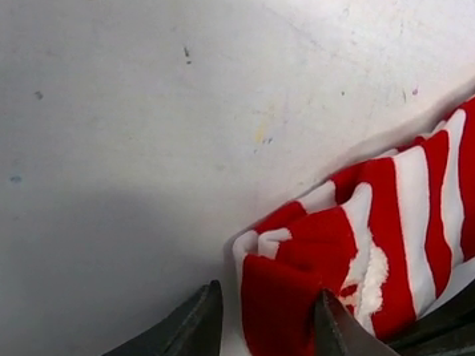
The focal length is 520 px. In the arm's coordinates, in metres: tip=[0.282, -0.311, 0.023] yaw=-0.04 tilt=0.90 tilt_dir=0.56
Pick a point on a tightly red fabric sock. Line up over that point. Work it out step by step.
Tightly red fabric sock: pixel (381, 235)
Going straight down, the gripper lands at: (264, 297)
Gap right in the picture: about 0.054 m
Gap up in the picture: about 0.003 m
Picture right, in the arm's axes = (cos(yaw), sin(yaw)) = (cos(-0.04), sin(-0.04)) = (0.999, -0.040)
Picture up, in the arm's axes = (-sin(yaw), cos(yaw)) = (0.040, 0.999)
Move = gap right * picture right + gap up * picture up = 0.054 * (0.999, -0.040) + 0.003 * (0.040, 0.999) = (0.054, 0.001) m
New position = tip + move = (0.282, -0.311) + (0.054, 0.001) = (0.336, -0.310) m
Length of the move = sqrt(0.054^2 + 0.001^2) = 0.054 m
Already lined up (within 0.02 m)? 0.054 >= 0.02, so no
